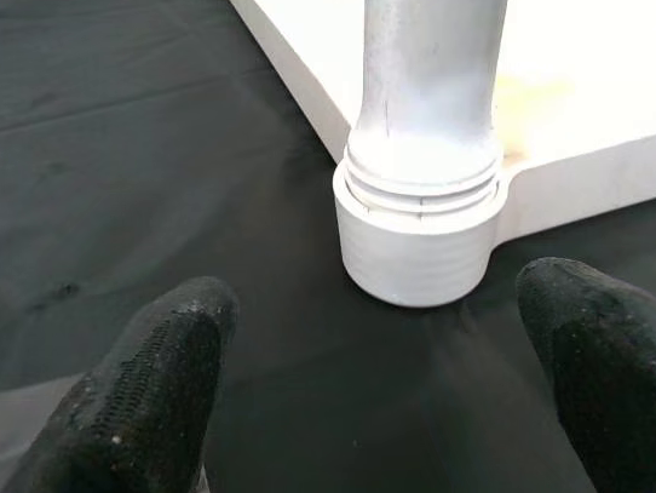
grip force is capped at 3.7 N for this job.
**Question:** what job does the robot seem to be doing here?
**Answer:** looks like furniture assembly

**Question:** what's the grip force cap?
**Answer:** 3.7 N

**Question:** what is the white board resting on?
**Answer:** a black sheet-like surface

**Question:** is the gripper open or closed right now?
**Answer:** it's open, with a wide gap between the two fingers.

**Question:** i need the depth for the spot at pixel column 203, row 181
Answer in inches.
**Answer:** About 9.5in from the camera.

